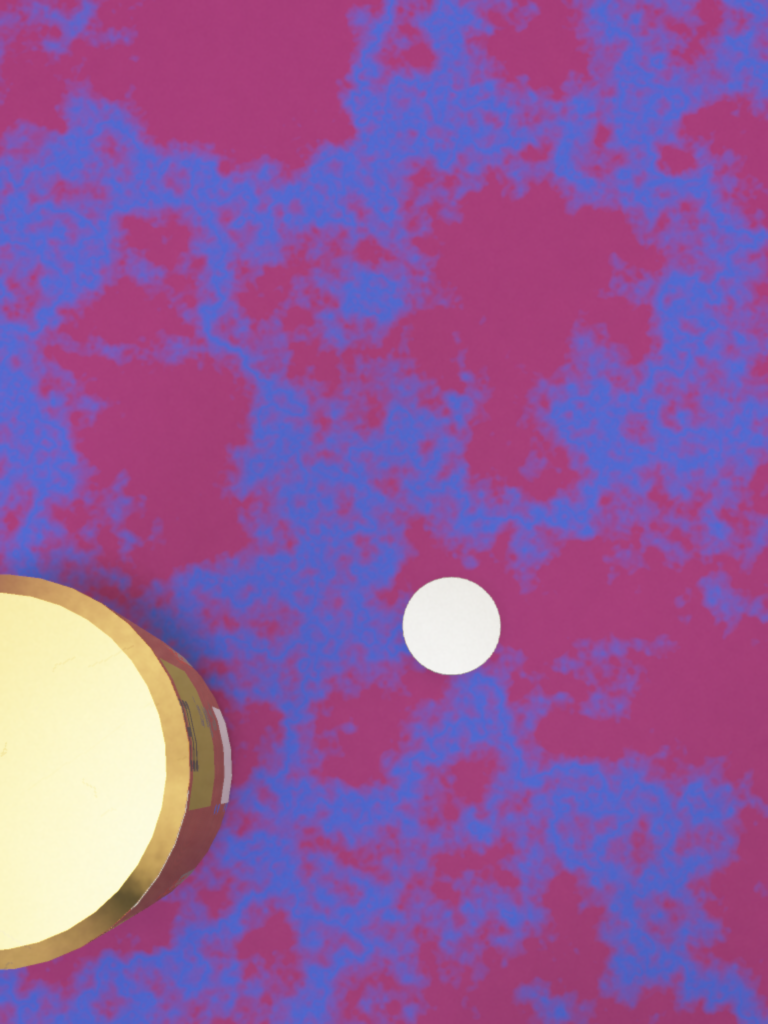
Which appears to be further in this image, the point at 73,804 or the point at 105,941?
the point at 105,941

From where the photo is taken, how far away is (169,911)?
1.425 ft

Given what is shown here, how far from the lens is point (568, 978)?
433 mm

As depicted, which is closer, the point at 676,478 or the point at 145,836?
the point at 145,836

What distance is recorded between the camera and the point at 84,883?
0.328 m

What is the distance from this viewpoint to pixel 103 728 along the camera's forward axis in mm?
332

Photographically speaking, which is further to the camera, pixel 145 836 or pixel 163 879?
pixel 163 879

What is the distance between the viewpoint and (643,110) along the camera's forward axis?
0.465m

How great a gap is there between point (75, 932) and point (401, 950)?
0.126 m

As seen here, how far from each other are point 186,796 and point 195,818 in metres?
0.027

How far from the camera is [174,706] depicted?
33.5cm

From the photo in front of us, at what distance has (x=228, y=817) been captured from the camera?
43.8 centimetres

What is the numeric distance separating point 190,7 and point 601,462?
162mm

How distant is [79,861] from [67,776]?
1.6 cm

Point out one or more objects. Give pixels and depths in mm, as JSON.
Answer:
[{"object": "coin", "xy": [451, 626], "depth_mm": 443}]

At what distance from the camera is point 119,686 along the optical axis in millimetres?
333

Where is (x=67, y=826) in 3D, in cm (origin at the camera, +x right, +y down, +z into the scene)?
(-5.9, 5.8, 32.9)

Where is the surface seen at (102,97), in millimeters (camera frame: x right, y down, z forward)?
(-74, -109, 465)
